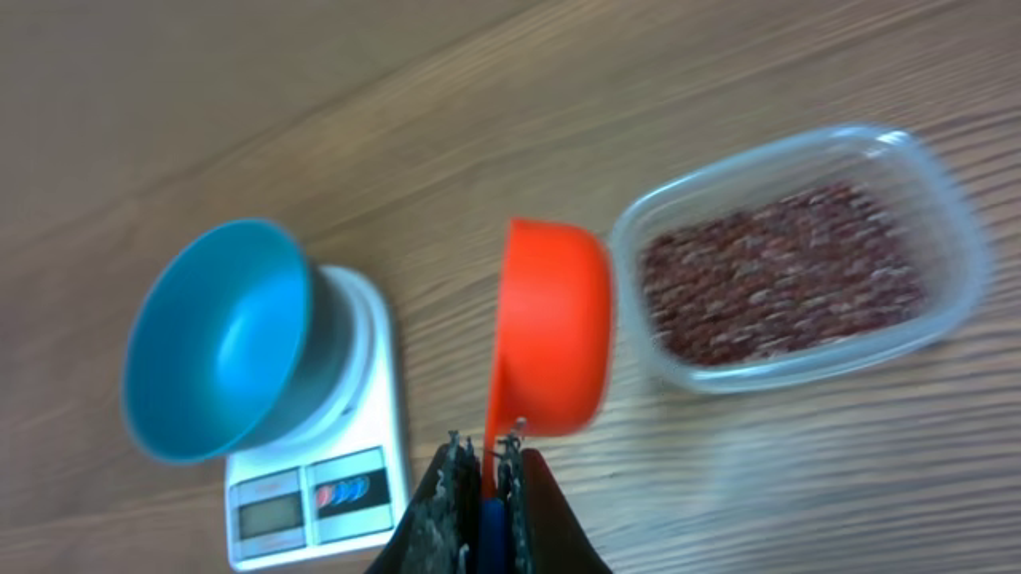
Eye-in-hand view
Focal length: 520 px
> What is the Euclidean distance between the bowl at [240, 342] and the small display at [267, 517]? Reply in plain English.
The small display at [267, 517] lies at a distance from the bowl at [240, 342] of about 14 cm.
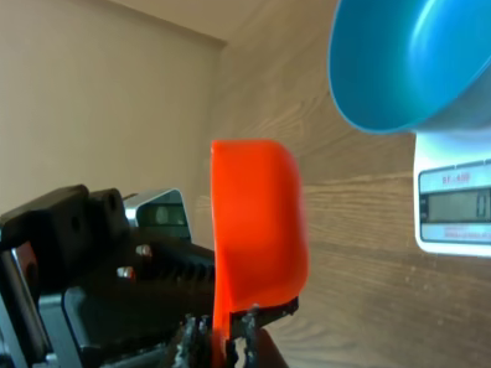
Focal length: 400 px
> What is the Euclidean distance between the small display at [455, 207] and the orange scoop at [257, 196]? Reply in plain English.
The orange scoop at [257, 196] lies at a distance from the small display at [455, 207] of about 23 cm.
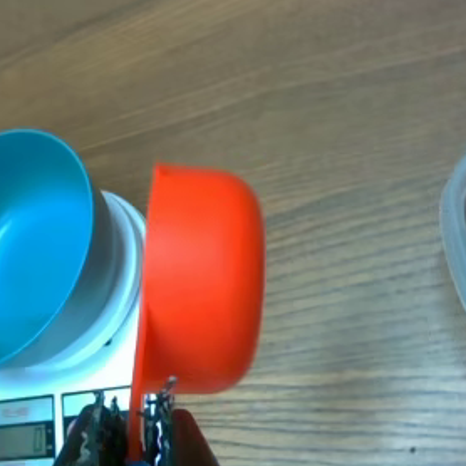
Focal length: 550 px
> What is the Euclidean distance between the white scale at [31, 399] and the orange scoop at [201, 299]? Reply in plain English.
The orange scoop at [201, 299] lies at a distance from the white scale at [31, 399] of about 31 cm.
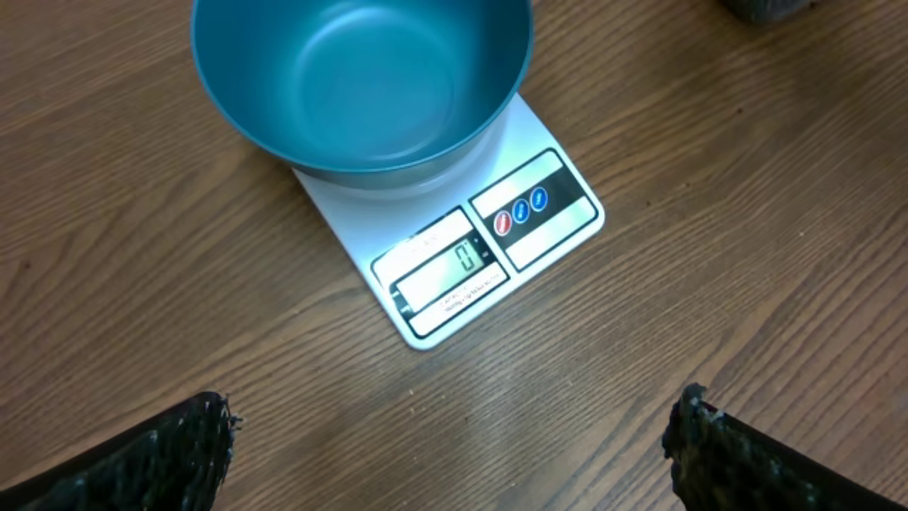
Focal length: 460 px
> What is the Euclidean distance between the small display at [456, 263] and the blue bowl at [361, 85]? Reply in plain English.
The blue bowl at [361, 85] lies at a distance from the small display at [456, 263] of about 12 cm.
